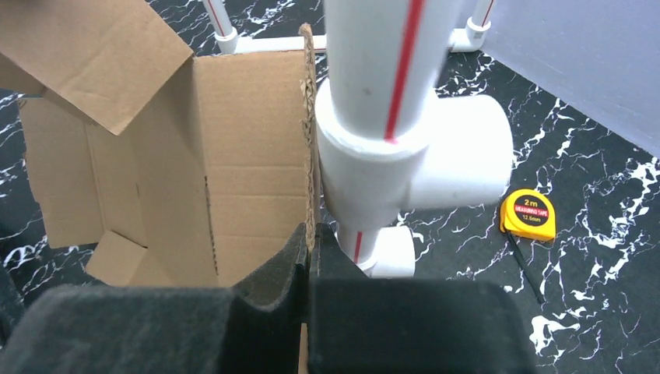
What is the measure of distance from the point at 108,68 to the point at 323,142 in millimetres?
104

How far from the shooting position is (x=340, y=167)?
0.095 m

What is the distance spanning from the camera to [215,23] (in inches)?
19.01

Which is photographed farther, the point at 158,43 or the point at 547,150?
the point at 547,150

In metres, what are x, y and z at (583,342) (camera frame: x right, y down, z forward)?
(0.266, 0.160, 0.351)

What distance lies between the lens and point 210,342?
3.1cm

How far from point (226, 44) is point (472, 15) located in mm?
367

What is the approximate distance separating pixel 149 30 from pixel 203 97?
0.113 feet

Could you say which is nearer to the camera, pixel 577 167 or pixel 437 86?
pixel 577 167

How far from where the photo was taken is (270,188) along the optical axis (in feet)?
0.548

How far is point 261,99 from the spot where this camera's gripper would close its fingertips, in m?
0.066

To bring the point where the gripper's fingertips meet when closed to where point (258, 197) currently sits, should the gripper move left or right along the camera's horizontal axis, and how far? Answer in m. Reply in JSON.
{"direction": "left", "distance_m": 0.028}

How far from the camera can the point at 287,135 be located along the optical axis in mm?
160

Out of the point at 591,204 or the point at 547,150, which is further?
the point at 547,150

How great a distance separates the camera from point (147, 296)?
3.3 centimetres

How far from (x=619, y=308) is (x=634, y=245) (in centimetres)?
8.3

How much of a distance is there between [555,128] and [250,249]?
472mm

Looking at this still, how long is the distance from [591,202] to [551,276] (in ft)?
0.387

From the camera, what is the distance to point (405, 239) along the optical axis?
240 millimetres

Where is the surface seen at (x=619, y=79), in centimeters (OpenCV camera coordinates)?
(36.4, -14.0, 42.0)

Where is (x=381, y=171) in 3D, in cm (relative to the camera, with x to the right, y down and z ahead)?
(1.4, -0.5, 9.0)

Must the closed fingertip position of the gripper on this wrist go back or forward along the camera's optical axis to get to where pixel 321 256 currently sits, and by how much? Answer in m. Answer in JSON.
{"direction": "back", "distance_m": 0.049}

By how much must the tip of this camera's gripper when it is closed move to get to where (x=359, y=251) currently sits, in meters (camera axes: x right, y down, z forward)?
(0.024, 0.016, 0.038)

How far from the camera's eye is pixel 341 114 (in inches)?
3.25

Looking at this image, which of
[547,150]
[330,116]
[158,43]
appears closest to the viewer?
[330,116]

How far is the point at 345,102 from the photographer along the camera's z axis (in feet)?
0.253

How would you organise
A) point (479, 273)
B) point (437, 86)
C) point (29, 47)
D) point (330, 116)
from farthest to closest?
point (437, 86) → point (479, 273) → point (29, 47) → point (330, 116)
